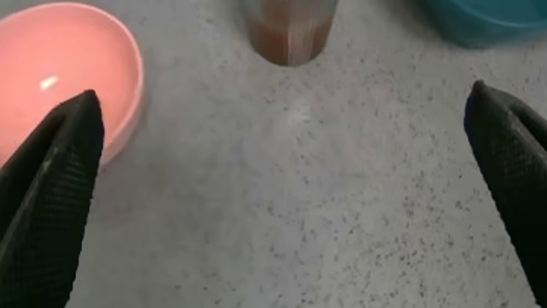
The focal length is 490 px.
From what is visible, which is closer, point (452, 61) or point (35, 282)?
point (35, 282)

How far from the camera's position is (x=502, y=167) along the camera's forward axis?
0.343 feet

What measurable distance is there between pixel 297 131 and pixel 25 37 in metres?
0.241

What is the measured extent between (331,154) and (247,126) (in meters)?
0.074

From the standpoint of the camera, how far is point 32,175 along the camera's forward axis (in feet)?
0.299

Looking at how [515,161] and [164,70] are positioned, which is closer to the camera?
[515,161]

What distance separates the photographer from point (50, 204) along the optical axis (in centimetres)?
8.9

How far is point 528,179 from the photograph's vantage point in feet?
0.314

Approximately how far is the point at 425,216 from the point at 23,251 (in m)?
0.355

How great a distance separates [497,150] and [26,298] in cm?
9.5

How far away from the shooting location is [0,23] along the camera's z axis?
1.232 feet

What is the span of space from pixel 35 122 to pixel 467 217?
0.361 meters

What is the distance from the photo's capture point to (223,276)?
14.85 inches

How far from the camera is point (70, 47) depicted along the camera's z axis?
0.402 m

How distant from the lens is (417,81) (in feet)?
1.438

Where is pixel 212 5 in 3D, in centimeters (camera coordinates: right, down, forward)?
(-5.9, -14.5, 46.8)

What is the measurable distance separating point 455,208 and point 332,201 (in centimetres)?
9.7

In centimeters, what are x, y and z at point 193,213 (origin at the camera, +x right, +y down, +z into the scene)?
(-6.5, 4.7, 39.5)

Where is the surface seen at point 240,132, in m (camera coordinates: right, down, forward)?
(-0.029, -0.019, 0.420)

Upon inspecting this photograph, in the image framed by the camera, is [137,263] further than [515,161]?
Yes

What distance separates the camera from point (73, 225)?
99mm
